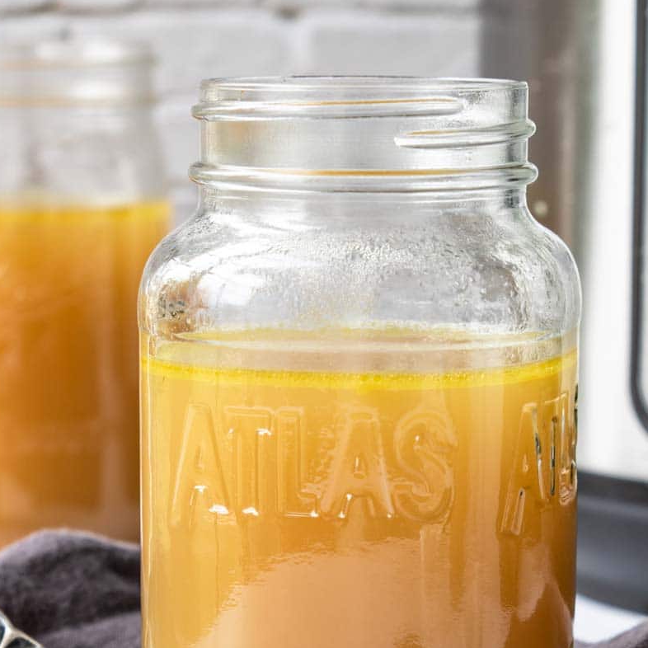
The glass mason jar seen at 359,476 and the jar rim seen at 362,130: distance? Tell me briefly.
Roughly 72 millimeters in a straight line.
Along whichever side is longest, how long is the jar rim seen at 362,130? Tell me briefly.
close to 70 millimeters
